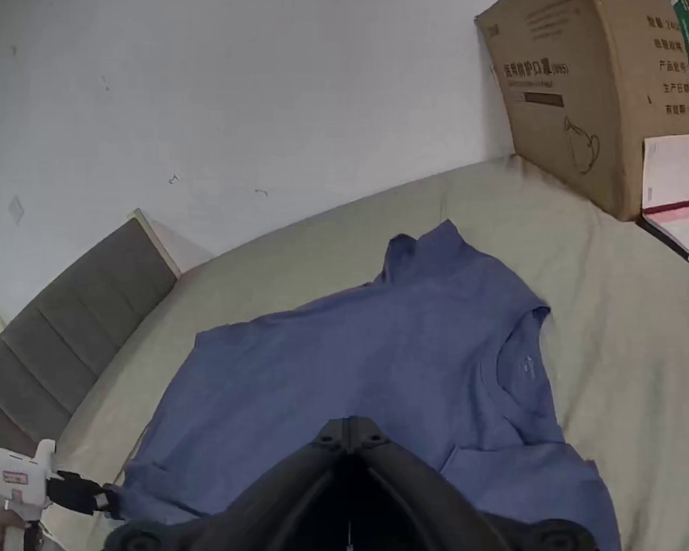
Along the camera's viewing axis, point x=166, y=345 is 71.7 cm out.
The distance between the lens and point x=498, y=104 is 84.3 cm.
Point x=577, y=278 appears at a camera distance of 35.6 cm.
From point x=166, y=345 to point x=577, y=278 it is 92.1 cm.
In this image, the depth of point x=490, y=390 is roughly 28.6 cm.
In this photo, of point x=381, y=209 and point x=453, y=382, the one closer to the camera is point x=453, y=382.
Going straight from point x=490, y=390 to point x=381, y=209 covers 67.6 cm.
